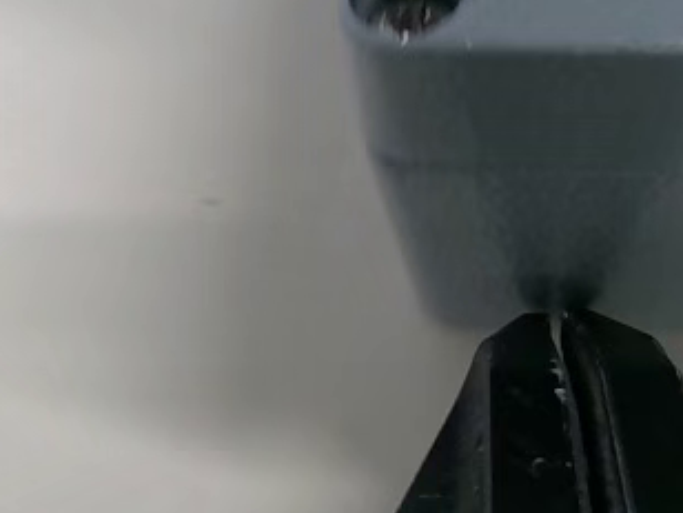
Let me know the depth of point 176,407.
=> 10.6 cm
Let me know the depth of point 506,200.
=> 7.1 cm
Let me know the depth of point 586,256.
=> 8.0 cm
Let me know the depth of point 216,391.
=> 10.5 cm
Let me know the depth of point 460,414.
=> 7.1 cm
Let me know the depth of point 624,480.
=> 6.2 cm
